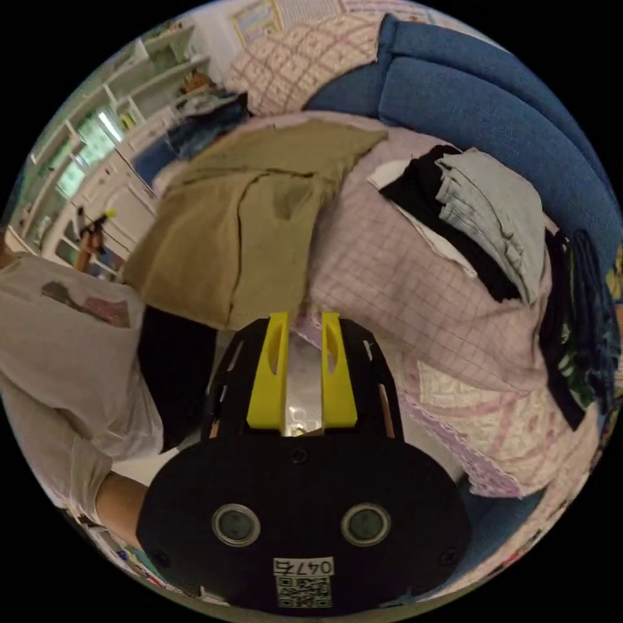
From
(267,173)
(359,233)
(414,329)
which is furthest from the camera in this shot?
(267,173)

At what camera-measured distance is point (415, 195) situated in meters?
0.39

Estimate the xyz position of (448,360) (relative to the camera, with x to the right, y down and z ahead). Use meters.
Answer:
(0.291, 0.091, 0.326)

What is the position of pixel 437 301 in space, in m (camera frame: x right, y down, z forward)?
(0.280, -0.037, 0.356)

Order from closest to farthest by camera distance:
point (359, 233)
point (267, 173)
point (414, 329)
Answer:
point (414, 329) → point (359, 233) → point (267, 173)

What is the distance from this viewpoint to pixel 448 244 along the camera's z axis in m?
0.36

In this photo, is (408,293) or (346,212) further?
(346,212)

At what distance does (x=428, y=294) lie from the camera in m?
0.36

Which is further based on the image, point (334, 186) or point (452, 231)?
point (334, 186)

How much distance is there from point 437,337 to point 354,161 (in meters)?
0.65

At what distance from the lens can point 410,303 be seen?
369mm

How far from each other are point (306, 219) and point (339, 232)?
0.313 ft

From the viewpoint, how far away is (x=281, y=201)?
1.605 ft

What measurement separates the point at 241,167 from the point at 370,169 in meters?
0.59

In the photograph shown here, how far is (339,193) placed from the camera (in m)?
0.49

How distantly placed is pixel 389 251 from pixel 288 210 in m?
0.31

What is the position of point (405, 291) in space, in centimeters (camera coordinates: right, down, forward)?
(20.7, -5.9, 37.7)

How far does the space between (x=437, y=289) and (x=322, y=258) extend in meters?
0.29

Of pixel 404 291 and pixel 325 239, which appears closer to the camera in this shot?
pixel 404 291

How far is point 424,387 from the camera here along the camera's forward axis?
1.282 feet

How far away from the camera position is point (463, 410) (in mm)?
343

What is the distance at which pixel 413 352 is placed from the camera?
0.36m

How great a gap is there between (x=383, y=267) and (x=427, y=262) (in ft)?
0.37
